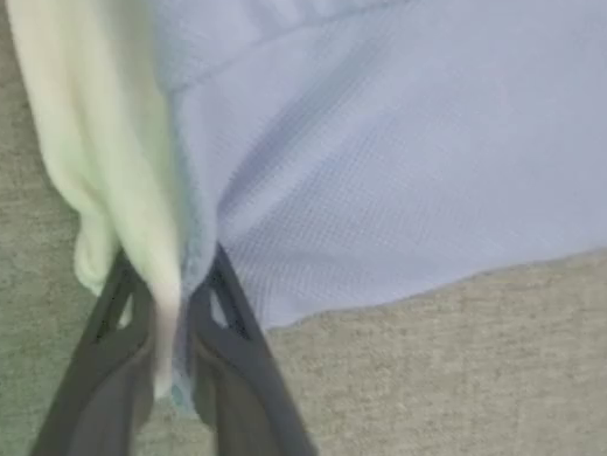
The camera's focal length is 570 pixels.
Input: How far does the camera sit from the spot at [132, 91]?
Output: ~0.091 meters
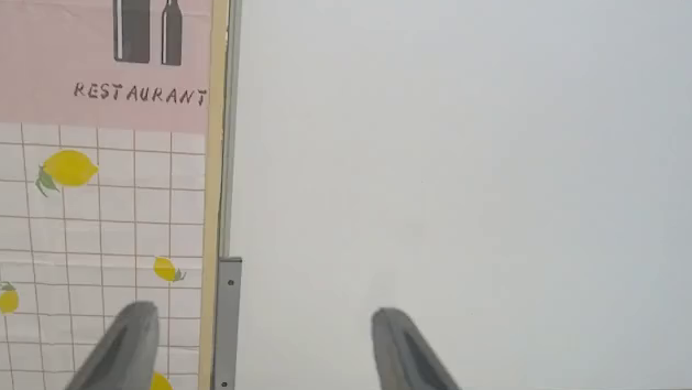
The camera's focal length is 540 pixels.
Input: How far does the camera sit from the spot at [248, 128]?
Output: ~0.895 meters
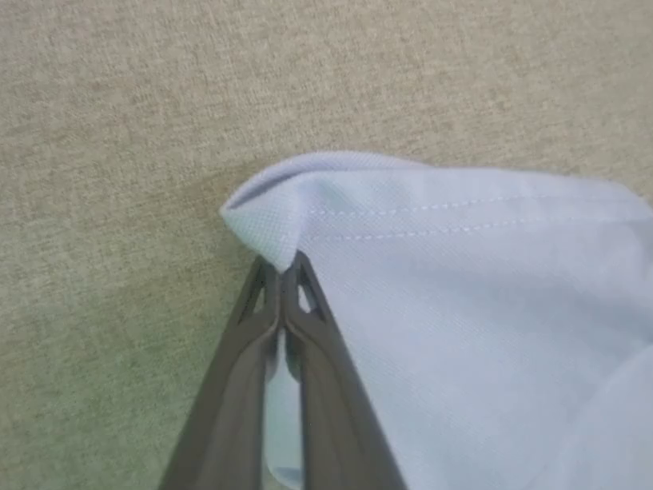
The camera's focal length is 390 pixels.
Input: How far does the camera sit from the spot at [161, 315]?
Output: ~0.094 meters
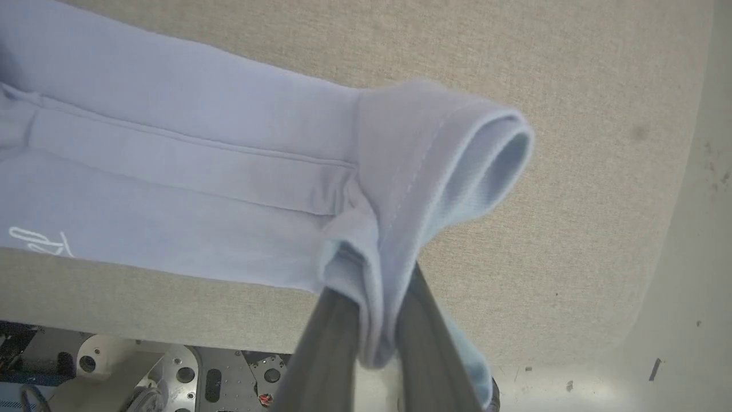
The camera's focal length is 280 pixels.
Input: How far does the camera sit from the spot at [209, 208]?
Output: ~0.179 meters
